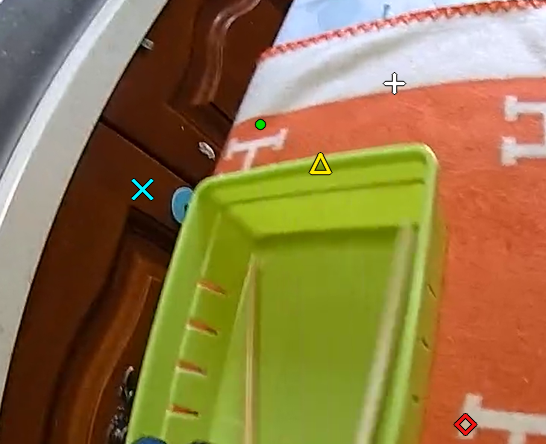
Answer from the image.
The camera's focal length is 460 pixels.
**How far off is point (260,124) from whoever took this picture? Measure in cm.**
approx. 30.0 centimeters

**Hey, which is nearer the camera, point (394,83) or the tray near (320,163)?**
the tray near (320,163)

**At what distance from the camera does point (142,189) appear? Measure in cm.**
approx. 38.7 centimeters

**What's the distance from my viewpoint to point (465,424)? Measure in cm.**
approx. 14.4 centimeters

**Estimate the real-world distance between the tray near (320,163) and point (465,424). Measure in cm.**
approx. 11.6 centimeters

